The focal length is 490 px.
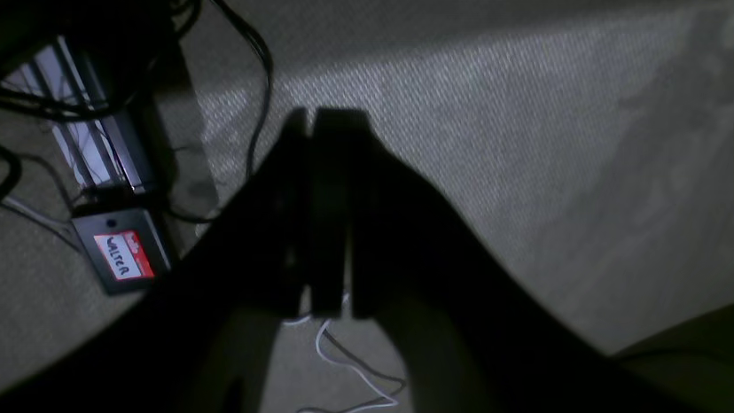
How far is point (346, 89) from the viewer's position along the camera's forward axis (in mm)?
585

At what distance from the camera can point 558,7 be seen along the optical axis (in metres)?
0.570

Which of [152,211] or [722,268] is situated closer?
[152,211]

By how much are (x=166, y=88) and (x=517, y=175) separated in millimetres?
476

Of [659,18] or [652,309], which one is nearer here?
[659,18]

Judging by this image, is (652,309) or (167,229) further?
(652,309)

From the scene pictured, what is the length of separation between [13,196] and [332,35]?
47.0 cm

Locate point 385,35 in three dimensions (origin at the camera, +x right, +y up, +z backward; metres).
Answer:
(0.020, 0.198, -0.556)

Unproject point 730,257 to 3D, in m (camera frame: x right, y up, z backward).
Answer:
(0.610, -0.084, -0.861)

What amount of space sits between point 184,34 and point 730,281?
97.1 centimetres

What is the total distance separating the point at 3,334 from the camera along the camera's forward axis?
2.389 ft

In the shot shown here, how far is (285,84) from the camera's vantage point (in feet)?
1.871

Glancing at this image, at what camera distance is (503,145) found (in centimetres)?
66.4

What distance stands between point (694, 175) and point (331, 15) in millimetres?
589

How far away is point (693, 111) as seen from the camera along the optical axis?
0.682m

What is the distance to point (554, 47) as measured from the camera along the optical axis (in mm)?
598

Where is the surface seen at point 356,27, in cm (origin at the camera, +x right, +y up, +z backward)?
(-1.3, 20.5, -54.6)

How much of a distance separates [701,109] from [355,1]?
0.500 m

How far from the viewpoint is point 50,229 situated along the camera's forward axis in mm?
646

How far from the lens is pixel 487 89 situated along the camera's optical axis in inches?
24.19

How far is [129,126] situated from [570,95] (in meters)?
0.545
